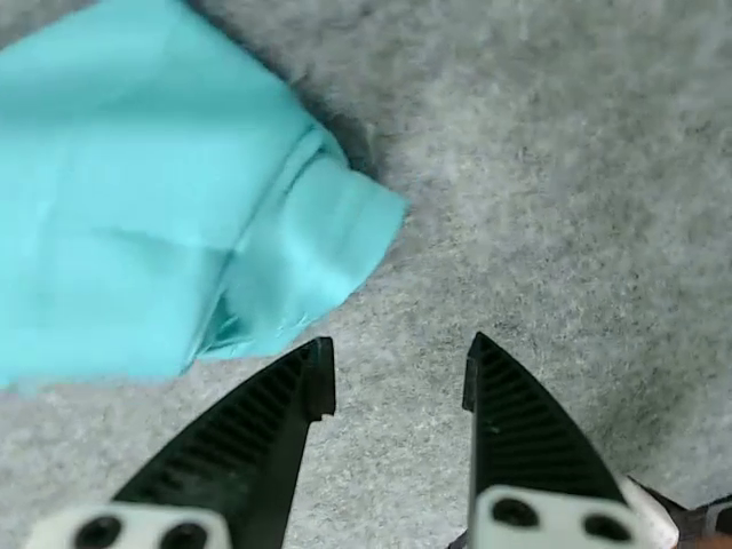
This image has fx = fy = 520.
- deeper object, the crumpled teal fabric shirt at x=172, y=195 vs the surface at x=645, y=76: The surface at x=645, y=76.
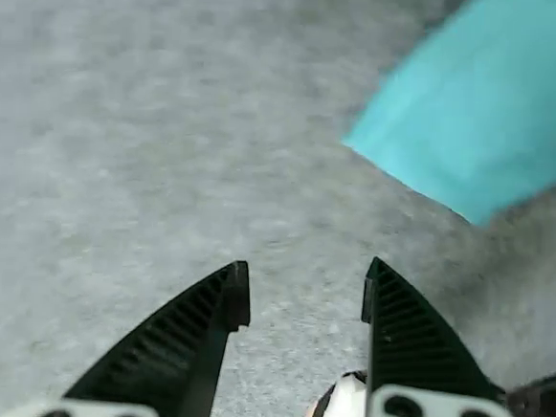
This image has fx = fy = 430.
- deeper object, the surface at x=305, y=377 vs the surface at x=225, y=278: The surface at x=305, y=377.
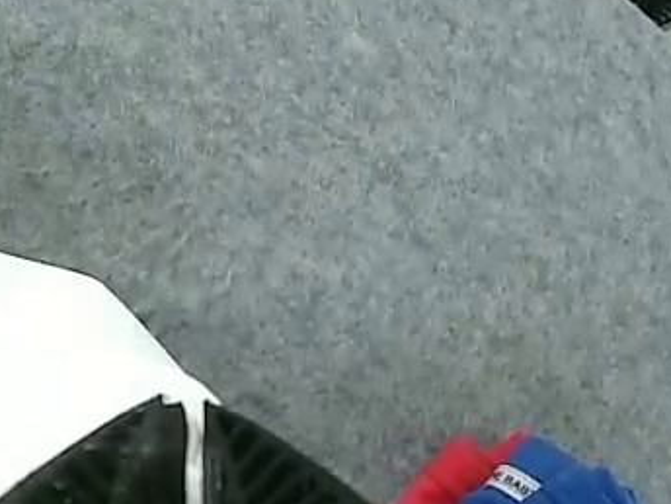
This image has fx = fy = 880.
- deeper object, the surface at x=539, y=321 vs the red garment at x=455, y=483: The surface at x=539, y=321.
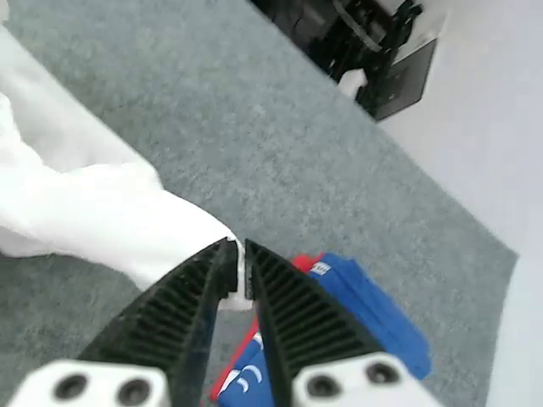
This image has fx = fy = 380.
- deeper object, the surface at x=387, y=245 vs the surface at x=229, y=154: The surface at x=387, y=245.
